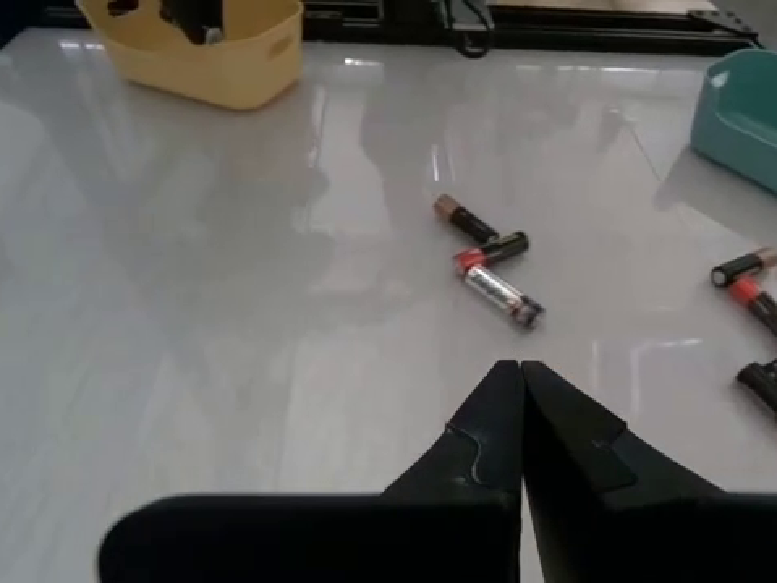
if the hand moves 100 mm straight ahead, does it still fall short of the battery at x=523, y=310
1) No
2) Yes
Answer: 2)
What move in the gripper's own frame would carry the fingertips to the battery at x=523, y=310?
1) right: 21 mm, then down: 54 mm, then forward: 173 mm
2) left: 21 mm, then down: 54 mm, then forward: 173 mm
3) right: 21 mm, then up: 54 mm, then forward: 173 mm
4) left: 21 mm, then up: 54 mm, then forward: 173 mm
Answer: 1)
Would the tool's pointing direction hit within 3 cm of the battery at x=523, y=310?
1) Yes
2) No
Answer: 2)
